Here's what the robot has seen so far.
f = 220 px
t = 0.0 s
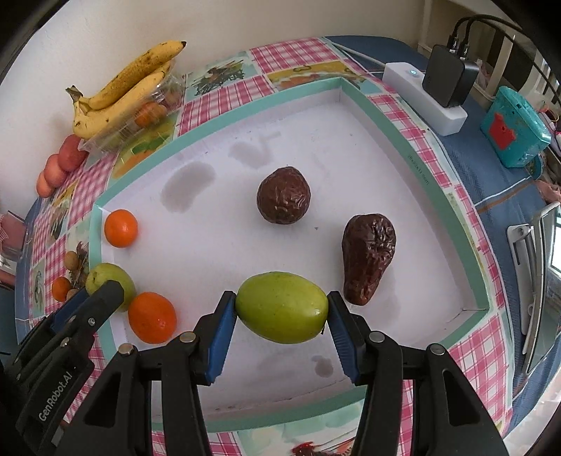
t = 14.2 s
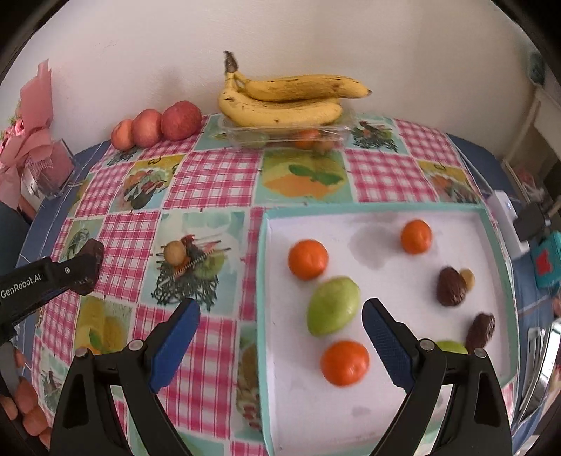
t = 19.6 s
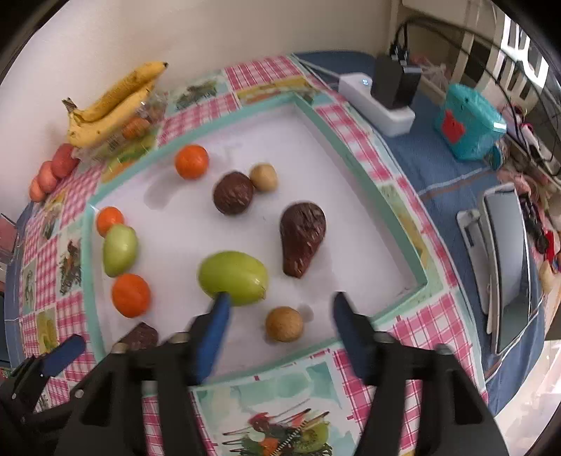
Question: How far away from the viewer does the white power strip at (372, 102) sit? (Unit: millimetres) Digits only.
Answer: 204

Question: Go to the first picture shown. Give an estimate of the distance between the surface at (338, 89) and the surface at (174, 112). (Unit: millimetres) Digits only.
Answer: 221

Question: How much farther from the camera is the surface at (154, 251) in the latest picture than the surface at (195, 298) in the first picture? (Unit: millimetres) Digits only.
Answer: 34

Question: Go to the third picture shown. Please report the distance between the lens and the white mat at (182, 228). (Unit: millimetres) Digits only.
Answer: 188

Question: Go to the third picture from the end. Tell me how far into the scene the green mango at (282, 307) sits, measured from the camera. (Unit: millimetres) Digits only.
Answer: 100

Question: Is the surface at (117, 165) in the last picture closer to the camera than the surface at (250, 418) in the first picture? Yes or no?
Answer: no

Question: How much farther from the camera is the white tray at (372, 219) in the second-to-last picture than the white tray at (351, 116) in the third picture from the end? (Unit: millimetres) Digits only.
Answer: 43

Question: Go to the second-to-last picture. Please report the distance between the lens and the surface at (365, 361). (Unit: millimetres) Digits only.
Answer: 134

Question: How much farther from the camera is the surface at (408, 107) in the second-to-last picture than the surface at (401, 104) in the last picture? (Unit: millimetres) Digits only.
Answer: 126

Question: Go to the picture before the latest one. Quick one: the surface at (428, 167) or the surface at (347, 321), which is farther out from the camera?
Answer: surface at (428, 167)

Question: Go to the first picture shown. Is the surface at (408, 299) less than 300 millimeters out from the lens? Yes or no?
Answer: yes

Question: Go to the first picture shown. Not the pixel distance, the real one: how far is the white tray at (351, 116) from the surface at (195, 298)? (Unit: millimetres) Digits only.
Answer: 209

